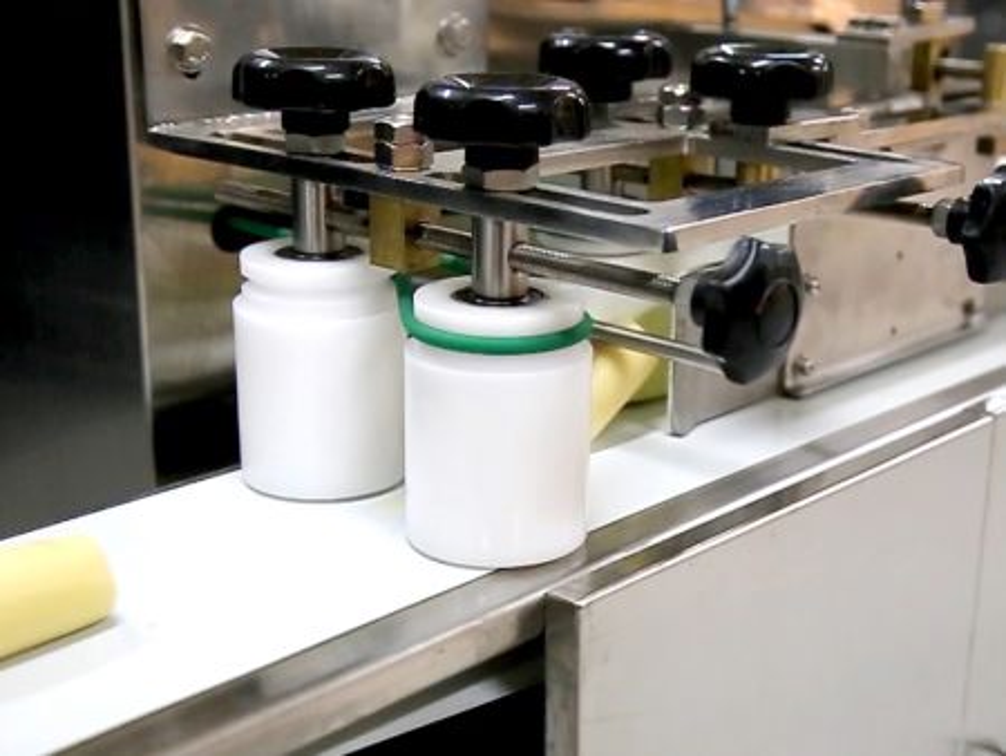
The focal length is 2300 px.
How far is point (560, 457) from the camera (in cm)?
68.1
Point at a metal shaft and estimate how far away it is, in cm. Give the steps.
Position in the image: (562, 265)
Endpoints: (419, 233), (676, 291)
Apparent size = √((676 − 419)² + (291 − 233)²) = 263 px
Actual size ≈ 7.6 cm
Distance from the camera = focal length × actual size / apparent size = 2300 × 7.6 / 263 = 66.5 cm
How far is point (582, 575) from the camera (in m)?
0.68
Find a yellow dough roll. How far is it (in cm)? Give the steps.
Position in the image: (615, 381)
Endpoints: (591, 437), (638, 325)
Apparent size = √((638 − 591)² + (437 − 325)²) = 121 px
Actual size ≈ 4.0 cm
Distance from the camera = focal length × actual size / apparent size = 2300 × 4.0 / 121 = 76.0 cm
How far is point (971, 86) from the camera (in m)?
0.95
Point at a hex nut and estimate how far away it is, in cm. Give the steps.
Position in the image: (501, 177)
Endpoints: (461, 175), (537, 180)
Apparent size = √((537 − 461)² + (180 − 175)²) = 76 px
Actual size ≈ 2.2 cm
Distance from the camera = focal length × actual size / apparent size = 2300 × 2.2 / 76 = 66.6 cm
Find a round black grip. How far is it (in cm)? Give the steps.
Position in the image: (501, 115)
Endpoints: (414, 115), (589, 117)
Apparent size = √((589 − 414)² + (117 − 115)²) = 175 px
Actual size ≈ 4.9 cm
Distance from the camera = focal length × actual size / apparent size = 2300 × 4.9 / 175 = 64.4 cm
